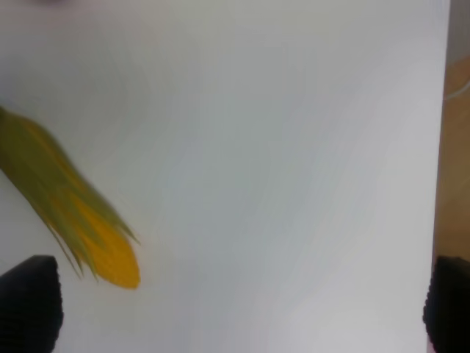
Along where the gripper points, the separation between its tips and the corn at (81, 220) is 9.9 in.
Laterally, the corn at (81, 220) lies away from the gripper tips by 5.4 in left.
